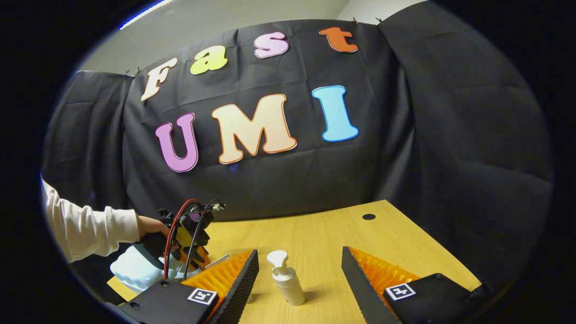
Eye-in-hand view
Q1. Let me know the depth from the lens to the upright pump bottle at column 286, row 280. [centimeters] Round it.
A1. Its depth is about 24 centimeters.

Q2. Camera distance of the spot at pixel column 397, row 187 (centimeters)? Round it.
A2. Close to 75 centimeters.

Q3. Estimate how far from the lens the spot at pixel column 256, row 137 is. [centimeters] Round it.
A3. 79 centimeters or so.

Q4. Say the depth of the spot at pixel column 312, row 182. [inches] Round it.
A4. Approximately 31 inches.

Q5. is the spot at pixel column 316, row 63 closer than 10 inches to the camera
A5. no

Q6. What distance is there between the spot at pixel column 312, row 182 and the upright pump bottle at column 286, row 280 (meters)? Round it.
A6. 0.58 meters

